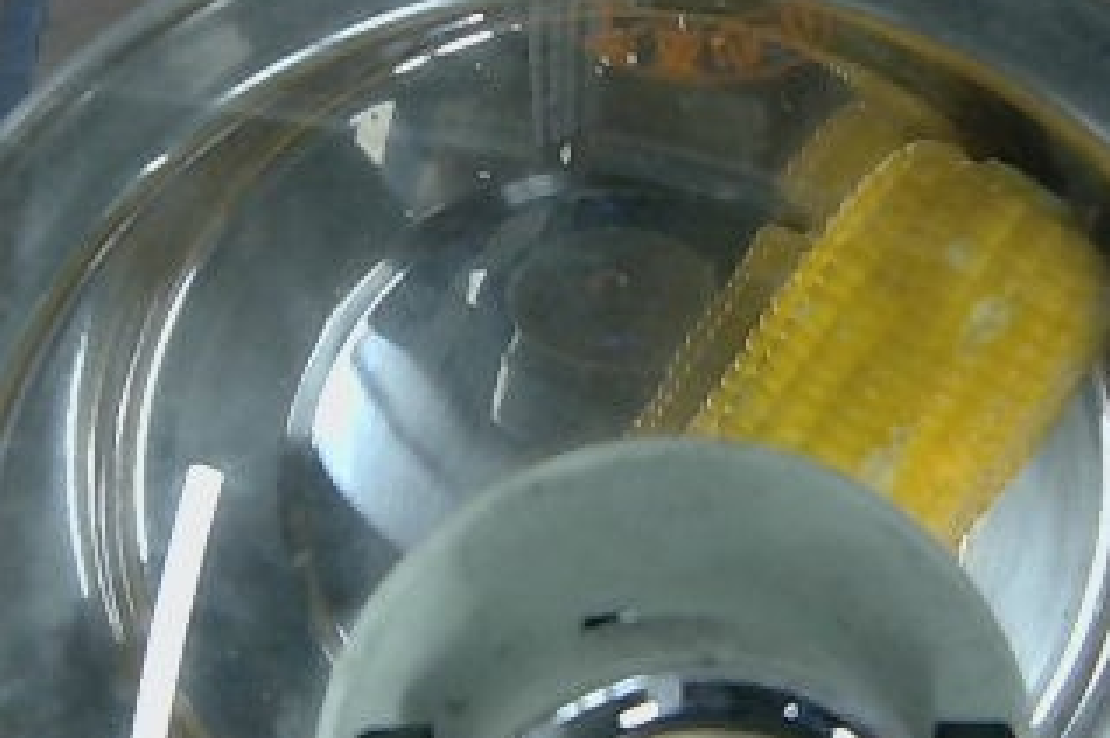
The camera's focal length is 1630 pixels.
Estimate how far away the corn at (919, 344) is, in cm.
25.7
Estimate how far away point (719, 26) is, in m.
0.234
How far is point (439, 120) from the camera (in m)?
0.248
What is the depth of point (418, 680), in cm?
15.6
